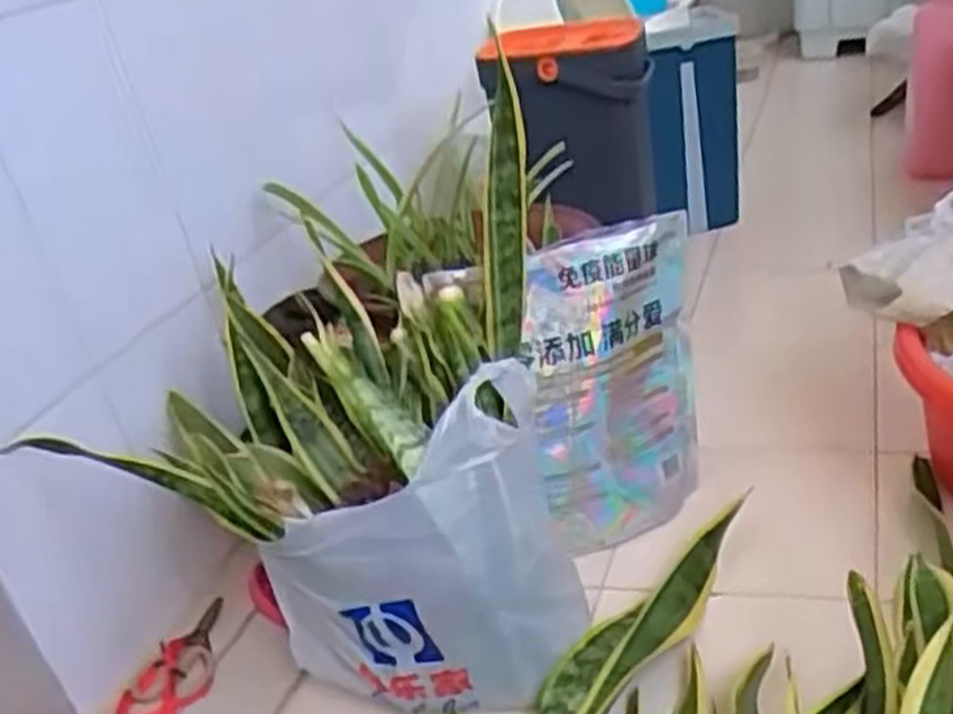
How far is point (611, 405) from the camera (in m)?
1.098
